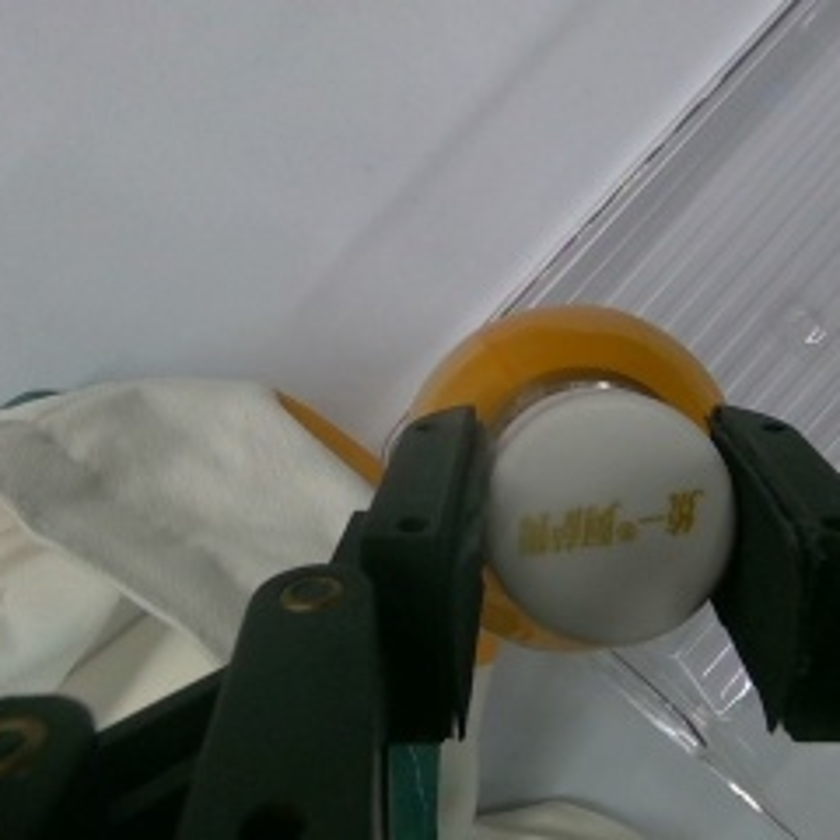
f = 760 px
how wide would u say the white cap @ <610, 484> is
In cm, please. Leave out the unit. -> 2.9
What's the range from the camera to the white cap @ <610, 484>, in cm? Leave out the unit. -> 8.8
